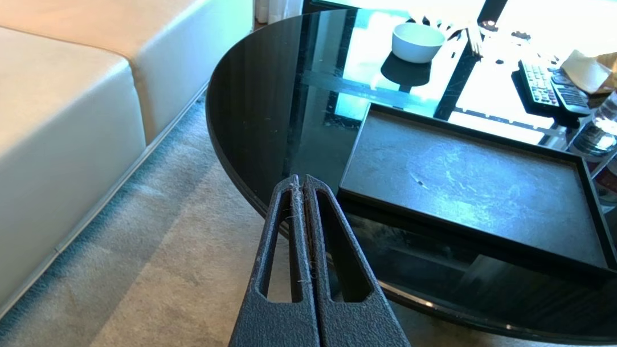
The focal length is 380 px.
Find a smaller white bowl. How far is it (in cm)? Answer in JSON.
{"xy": [416, 43], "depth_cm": 85.1}
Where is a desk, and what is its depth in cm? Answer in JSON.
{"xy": [257, 111], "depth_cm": 65.1}
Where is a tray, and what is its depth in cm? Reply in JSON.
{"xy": [473, 185], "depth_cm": 54.2}
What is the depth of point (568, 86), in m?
0.75
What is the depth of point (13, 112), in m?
0.63
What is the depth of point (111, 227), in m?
1.00
